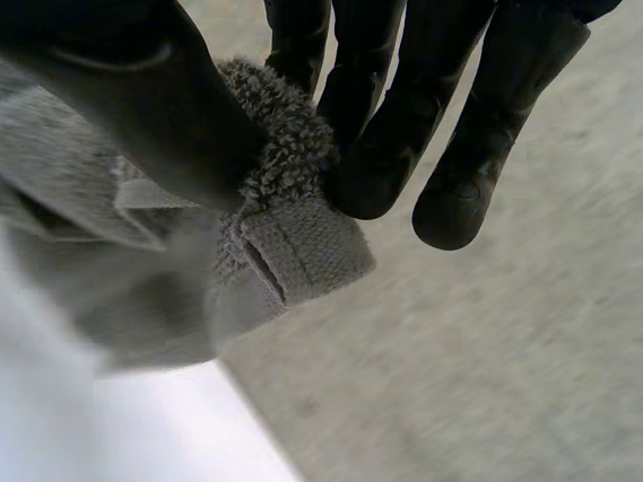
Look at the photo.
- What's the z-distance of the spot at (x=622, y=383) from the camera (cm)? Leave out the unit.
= 50.2
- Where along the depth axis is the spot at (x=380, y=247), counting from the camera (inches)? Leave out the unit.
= 24.2
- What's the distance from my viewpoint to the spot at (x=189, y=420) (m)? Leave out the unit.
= 0.525
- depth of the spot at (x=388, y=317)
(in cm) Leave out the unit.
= 60.1
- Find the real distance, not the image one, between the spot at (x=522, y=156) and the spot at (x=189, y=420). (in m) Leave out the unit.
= 0.526
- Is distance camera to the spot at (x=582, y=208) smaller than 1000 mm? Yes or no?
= Yes
